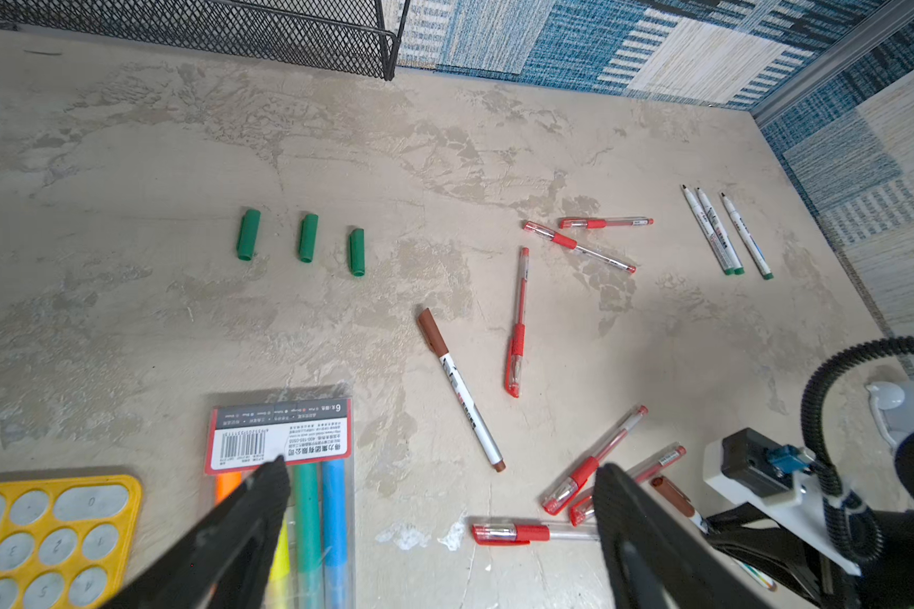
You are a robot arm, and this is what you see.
distance gripper fingertips→the yellow calculator?
a. 260 mm
b. 681 mm
c. 421 mm
d. 161 mm
Answer: a. 260 mm
which way to nudge the arm for the brown cap located at (426, 321), left or right
a. right
b. left
Answer: b. left
Along the gripper's pointing direction, would the brown cap located at (426, 321) lie beyond a 160 mm advance?
a. Yes
b. No
Answer: a. Yes
